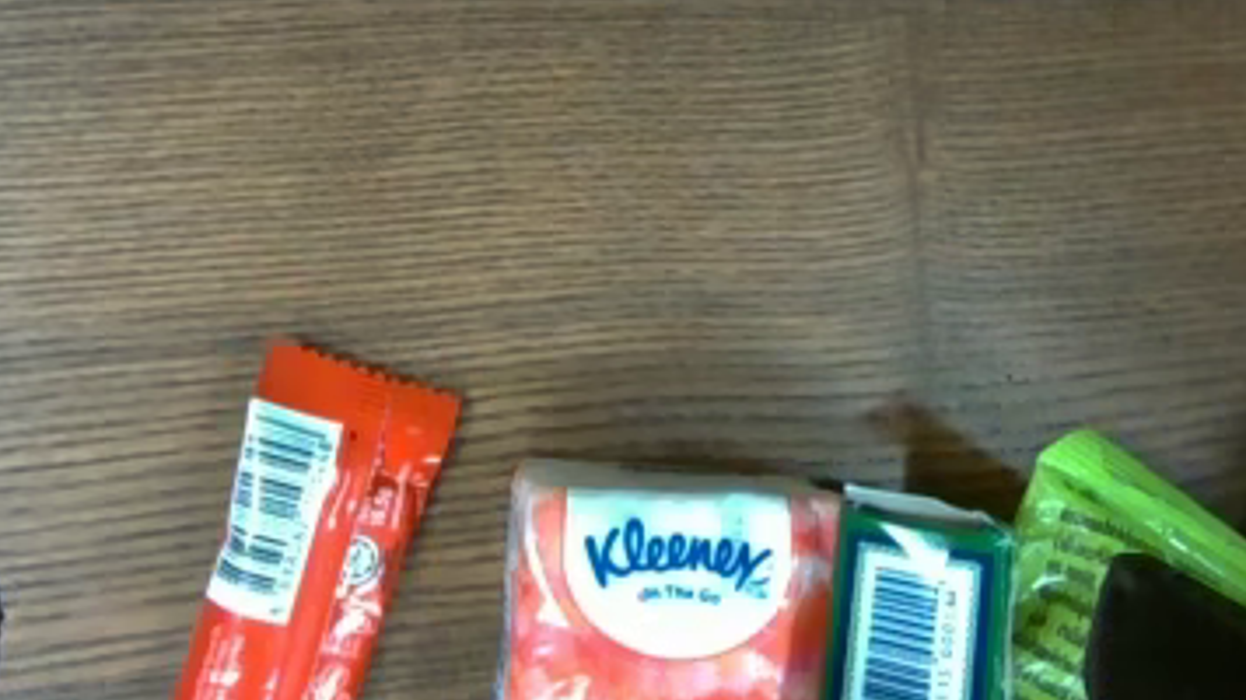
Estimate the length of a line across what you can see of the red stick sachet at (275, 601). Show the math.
True size ≈ 2.8 cm
Edges: (212, 581), (375, 633)
Size in the image = √((375 − 212)² + (633 − 581)²) = 171 px
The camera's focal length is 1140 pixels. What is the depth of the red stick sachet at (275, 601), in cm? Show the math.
Distance = focal length × true size / size in the image = 1140 × 2.8 / 171 = 18.7 cm
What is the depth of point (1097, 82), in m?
0.229
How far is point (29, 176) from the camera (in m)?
0.193
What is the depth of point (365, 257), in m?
0.201
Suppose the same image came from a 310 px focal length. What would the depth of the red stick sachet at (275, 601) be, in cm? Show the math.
Distance = focal length × true size / size in the image = 310 × 2.8 / 171 = 5.1 cm
